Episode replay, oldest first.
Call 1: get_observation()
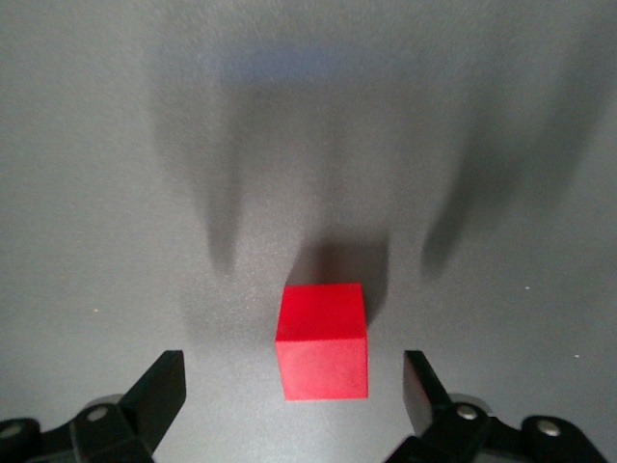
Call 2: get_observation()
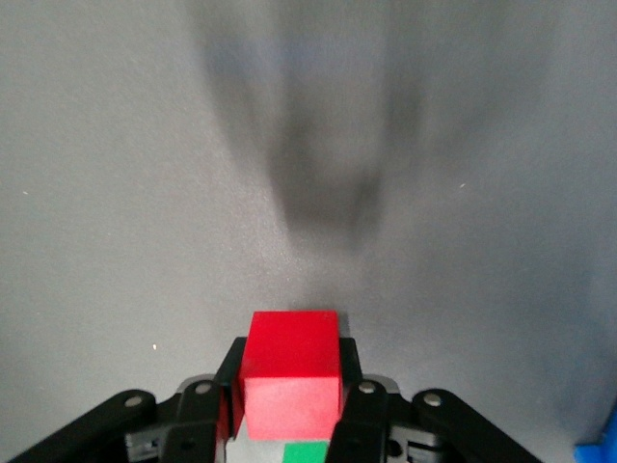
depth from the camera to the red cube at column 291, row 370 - 126 mm
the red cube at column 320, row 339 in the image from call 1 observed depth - 144 mm
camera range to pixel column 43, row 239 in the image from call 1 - 170 mm
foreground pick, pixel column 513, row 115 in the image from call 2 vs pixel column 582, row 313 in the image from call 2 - pixel column 513, row 115 in the image from call 2
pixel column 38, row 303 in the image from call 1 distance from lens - 189 mm
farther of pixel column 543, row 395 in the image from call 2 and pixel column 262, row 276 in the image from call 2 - pixel column 543, row 395 in the image from call 2
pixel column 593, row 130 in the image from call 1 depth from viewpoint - 137 mm
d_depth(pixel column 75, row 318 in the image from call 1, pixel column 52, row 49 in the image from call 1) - 62 mm
